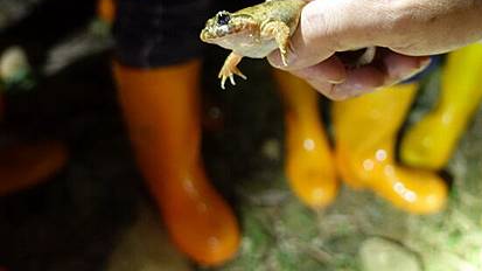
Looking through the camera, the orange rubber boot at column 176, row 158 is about 136cm away.
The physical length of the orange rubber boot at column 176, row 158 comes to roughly 30cm.
